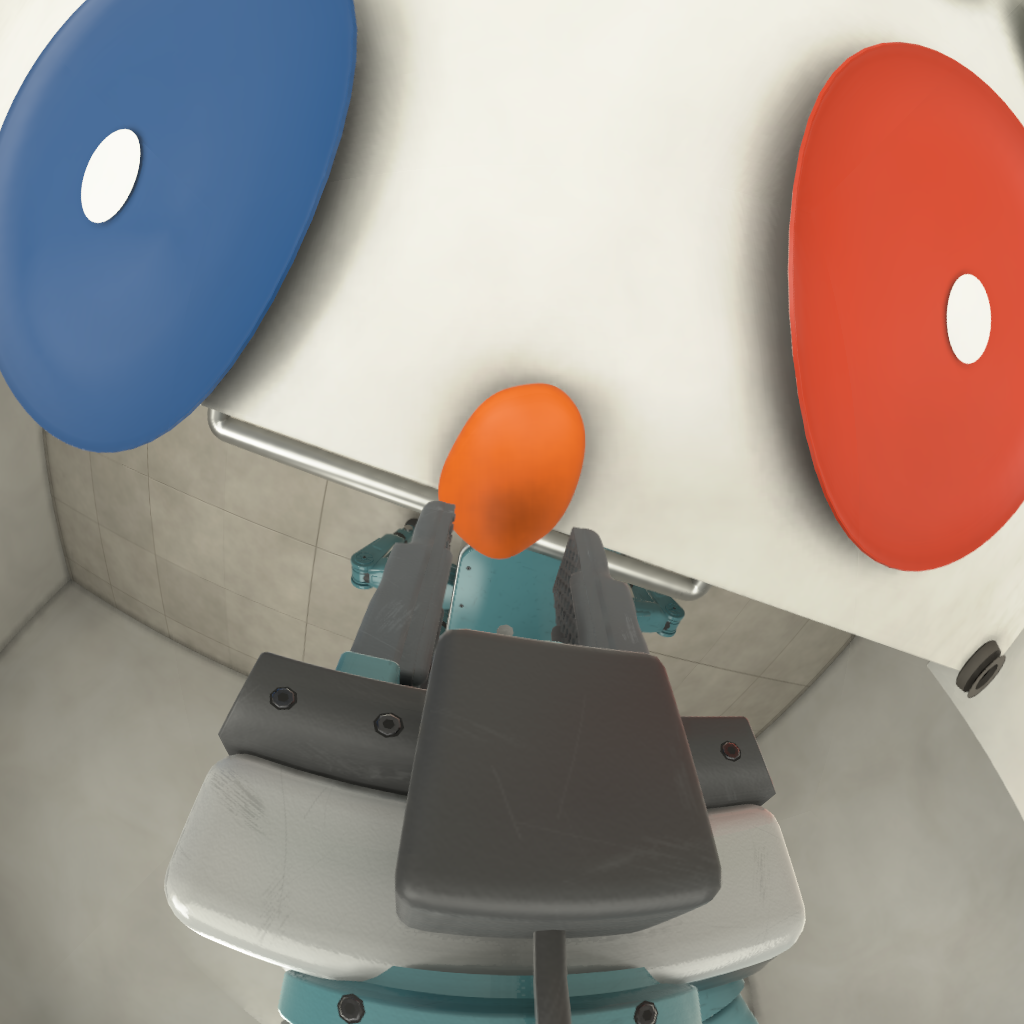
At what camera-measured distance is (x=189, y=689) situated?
1204mm

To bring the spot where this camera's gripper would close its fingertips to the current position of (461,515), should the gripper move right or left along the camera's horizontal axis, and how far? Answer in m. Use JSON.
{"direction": "left", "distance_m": 0.020}

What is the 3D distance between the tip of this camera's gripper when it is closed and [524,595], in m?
0.672

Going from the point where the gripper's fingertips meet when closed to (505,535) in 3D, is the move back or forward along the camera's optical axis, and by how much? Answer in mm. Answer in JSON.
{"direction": "forward", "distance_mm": 31}

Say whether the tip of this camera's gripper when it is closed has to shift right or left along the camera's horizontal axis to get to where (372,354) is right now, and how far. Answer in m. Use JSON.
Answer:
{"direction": "left", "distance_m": 0.060}

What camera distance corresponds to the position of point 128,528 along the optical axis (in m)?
1.086

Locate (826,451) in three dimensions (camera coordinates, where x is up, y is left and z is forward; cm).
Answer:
(2.9, -15.3, 17.6)

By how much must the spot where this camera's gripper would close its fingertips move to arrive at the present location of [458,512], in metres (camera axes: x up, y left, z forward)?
(0.013, 0.021, 0.033)

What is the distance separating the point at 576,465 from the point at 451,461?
0.167 feet

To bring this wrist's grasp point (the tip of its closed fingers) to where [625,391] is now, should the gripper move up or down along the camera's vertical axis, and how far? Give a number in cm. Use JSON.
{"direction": "up", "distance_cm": 6.6}

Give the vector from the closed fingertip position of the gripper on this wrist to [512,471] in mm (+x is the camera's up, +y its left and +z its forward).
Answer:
(28, -2, 10)

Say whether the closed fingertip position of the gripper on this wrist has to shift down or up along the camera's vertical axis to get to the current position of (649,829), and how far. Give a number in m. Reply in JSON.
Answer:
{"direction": "down", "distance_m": 0.018}

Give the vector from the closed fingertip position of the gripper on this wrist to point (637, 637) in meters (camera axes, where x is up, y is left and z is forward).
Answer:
(-0.019, -0.034, -0.051)

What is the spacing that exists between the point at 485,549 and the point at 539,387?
78 millimetres

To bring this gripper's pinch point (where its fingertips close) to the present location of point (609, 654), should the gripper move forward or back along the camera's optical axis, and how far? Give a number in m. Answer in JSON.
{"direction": "back", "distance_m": 0.102}

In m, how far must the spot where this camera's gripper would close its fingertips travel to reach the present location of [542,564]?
0.630

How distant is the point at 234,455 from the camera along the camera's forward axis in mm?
969

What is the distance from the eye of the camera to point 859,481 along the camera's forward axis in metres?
0.187

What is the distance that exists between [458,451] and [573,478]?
1.91 inches

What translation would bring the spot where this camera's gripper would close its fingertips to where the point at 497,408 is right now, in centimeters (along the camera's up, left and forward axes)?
(5.1, 0.3, 0.1)
